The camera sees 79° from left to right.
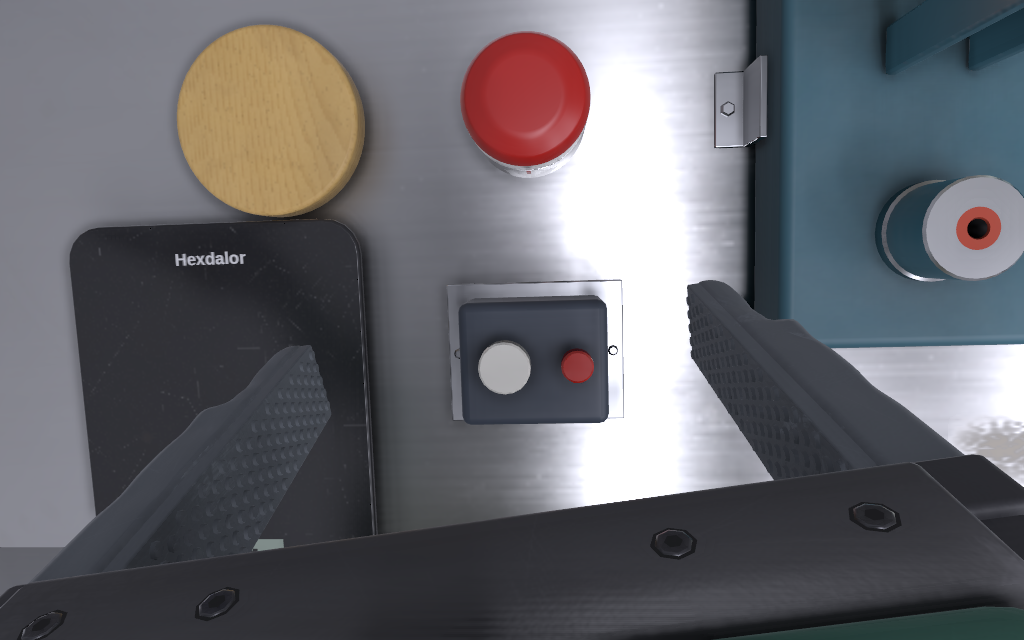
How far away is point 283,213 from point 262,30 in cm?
9.5

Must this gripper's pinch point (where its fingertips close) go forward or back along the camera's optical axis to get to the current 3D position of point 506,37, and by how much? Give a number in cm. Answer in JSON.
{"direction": "forward", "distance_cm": 10.1}

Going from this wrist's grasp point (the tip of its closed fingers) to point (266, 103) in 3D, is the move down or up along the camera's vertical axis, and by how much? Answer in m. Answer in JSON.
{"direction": "up", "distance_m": 0.124}

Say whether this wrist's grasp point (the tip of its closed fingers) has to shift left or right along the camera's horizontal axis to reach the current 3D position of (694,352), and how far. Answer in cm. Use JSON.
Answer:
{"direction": "right", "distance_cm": 5.5}

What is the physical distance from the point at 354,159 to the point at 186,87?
0.315 feet

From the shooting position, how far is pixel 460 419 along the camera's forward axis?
1.190 feet

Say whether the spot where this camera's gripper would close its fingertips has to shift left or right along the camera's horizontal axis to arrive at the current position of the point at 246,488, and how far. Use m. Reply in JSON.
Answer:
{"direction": "left", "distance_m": 0.055}

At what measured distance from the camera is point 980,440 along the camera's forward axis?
34.8 cm

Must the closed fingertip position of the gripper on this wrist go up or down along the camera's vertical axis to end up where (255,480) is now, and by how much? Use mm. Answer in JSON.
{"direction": "down", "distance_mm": 27}

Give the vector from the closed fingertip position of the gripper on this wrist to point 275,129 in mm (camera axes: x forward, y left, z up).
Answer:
(145, 123, 111)

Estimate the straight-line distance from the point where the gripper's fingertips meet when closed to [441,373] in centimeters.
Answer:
18.5

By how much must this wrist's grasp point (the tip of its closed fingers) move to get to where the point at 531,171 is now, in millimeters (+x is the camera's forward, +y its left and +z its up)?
(135, -13, 86)

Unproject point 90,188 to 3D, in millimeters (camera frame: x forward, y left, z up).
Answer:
(367, 249, 78)

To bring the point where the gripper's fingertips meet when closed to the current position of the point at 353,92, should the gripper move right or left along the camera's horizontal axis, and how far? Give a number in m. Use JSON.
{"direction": "left", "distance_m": 0.081}

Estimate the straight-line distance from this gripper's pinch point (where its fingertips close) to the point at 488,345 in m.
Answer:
0.129

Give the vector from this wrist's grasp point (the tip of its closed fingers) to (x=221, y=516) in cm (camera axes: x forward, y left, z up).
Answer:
(-6.0, 5.6, -3.0)

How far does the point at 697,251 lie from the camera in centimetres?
34.8

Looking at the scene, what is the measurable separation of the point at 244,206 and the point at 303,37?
0.094 m

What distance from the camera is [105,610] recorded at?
71 millimetres

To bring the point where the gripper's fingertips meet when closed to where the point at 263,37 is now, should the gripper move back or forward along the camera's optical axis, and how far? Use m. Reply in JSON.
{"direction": "forward", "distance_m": 0.141}
